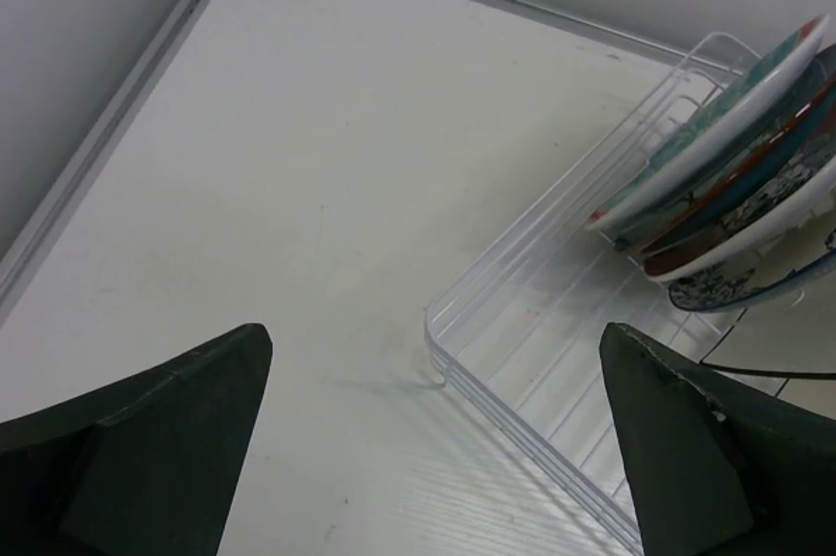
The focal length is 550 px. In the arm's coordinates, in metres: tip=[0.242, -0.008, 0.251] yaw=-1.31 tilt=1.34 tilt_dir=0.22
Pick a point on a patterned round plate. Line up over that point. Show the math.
Patterned round plate: pixel (745, 282)
Spot straight below the gripper: (381, 458)
Offset right in the image ~ 0.225 m
Offset up in the image ~ 0.100 m
Image right, in the arm's axes = (cos(yaw), sin(yaw)) = (cos(-1.31), sin(-1.31)) = (0.258, -0.966)
Image up, in the arm's axes = (-sin(yaw), cos(yaw)) = (0.966, 0.258)
Move = offset right * image right + offset up * image up = 0.225 * (0.258, -0.966) + 0.100 * (0.966, 0.258) = (0.155, -0.192) m
Goal = tip + move = (0.242, -0.008) + (0.155, -0.192) = (0.397, -0.200) m
Distance to move = sqrt(0.155**2 + (-0.192)**2) = 0.247 m
Lined up to begin with (within 0.02 m)? 0.247 >= 0.02, so no
